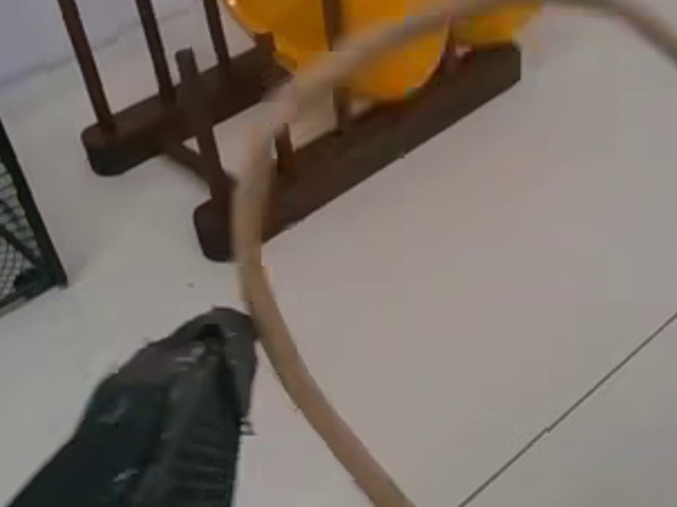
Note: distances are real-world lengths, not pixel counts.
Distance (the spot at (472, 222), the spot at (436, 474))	132mm
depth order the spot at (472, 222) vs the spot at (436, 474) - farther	the spot at (472, 222)
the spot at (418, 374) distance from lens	316mm
